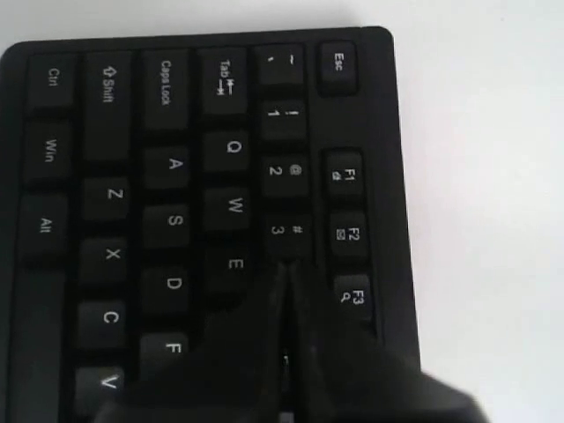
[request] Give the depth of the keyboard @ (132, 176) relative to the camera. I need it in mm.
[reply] 139
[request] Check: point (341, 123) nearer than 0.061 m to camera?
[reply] no
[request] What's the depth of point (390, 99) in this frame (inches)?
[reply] 5.7
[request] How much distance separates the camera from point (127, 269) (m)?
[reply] 0.134
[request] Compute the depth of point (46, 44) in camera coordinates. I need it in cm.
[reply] 15.0
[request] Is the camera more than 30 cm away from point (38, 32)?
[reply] no
